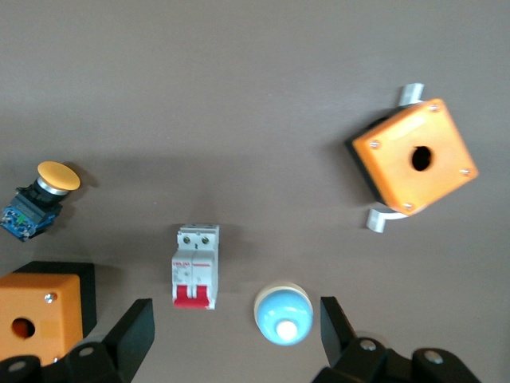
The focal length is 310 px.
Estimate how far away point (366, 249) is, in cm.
34.1
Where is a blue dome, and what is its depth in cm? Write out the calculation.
Position in the image: (283, 313)
Edge pixels: (283, 283), (283, 345)
Span in the image = 345 - 283 = 62 px
Real span ≈ 6.2 cm
Depth = focal length * real span / span in the image = 310 * 6.2 / 62 = 31.0 cm
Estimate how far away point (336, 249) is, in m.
0.34
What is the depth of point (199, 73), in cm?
30.7
